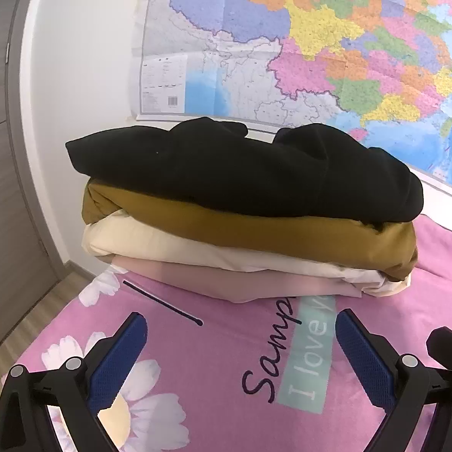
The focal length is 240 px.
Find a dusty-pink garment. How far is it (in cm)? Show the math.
Location: (239, 287)
Opposite edges: (234, 302), (237, 271)
Size in the image = √((237 − 234)² + (302 − 271)²) = 31 px
True size ≈ 3.6 cm
Distance from the camera = focal length × true size ÷ size in the image = 240 × 3.6 ÷ 31 = 27.9 cm
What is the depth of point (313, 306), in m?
0.269
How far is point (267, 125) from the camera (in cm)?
40.0
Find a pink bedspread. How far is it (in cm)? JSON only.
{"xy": [250, 392], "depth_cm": 18.9}
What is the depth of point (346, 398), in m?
0.182
